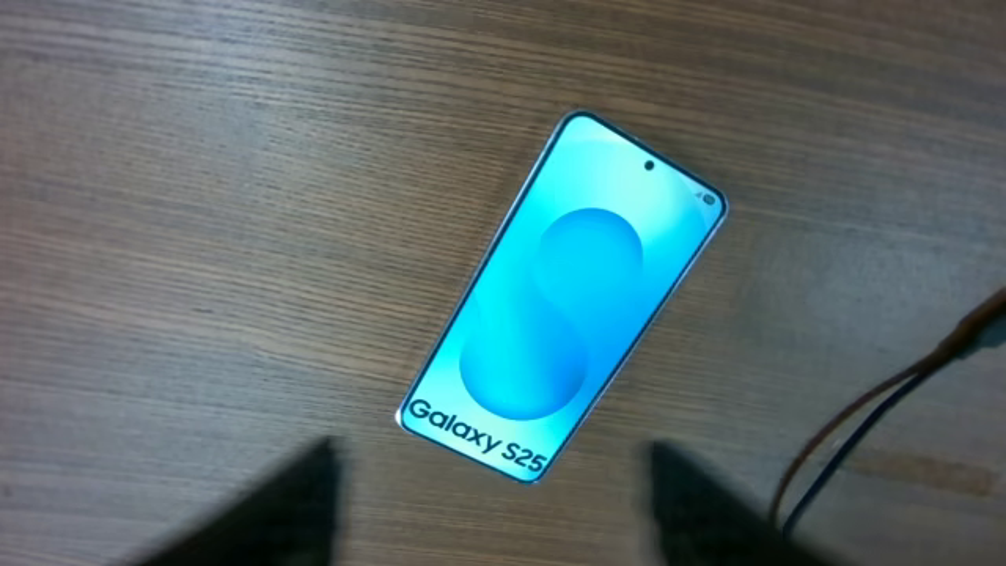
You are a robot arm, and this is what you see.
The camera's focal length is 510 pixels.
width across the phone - 7 centimetres
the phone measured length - 15 centimetres
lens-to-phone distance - 19 centimetres
